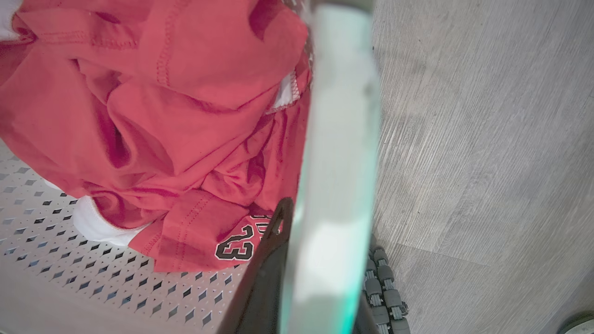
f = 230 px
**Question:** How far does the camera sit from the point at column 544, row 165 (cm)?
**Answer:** 36.2 cm.

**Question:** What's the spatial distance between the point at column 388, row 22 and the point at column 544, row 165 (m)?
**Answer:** 0.351 m.

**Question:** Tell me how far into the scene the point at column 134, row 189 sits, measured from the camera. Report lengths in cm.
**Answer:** 19.8 cm.

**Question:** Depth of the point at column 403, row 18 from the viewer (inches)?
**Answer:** 13.5 in.

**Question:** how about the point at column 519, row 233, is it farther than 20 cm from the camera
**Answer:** Yes.

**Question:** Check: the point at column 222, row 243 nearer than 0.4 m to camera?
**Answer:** Yes.

